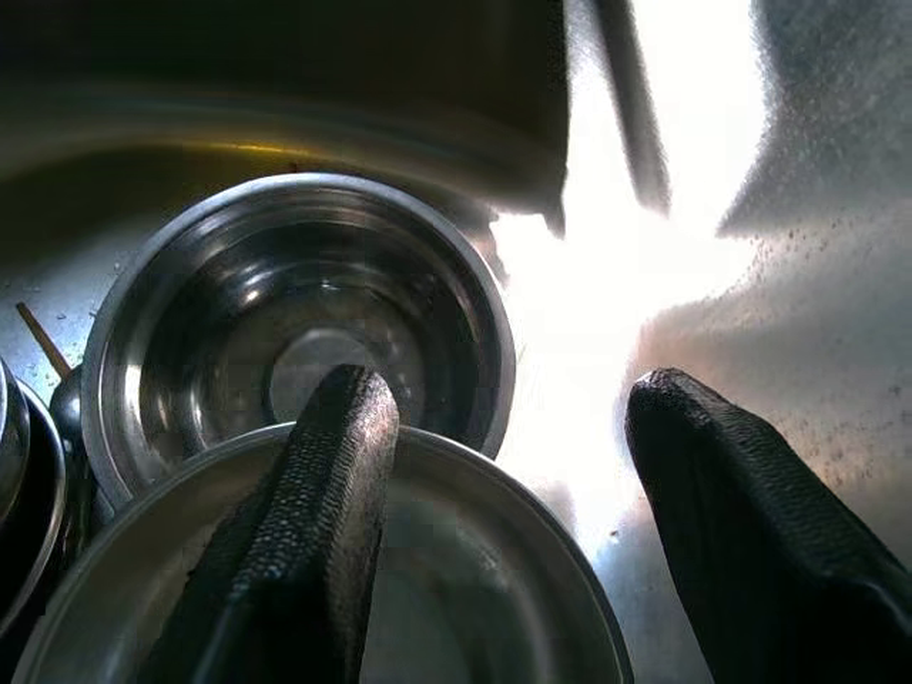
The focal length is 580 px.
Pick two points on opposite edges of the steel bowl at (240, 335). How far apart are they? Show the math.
Real size: about 17.2 cm
Opposite edges: (85, 356), (500, 301)
Size in the image = sqrt((500 - 85)^2 + (356 - 301)^2) = 419 px
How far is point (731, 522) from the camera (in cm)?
6.7
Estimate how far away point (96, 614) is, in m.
0.163
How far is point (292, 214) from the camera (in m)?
0.282
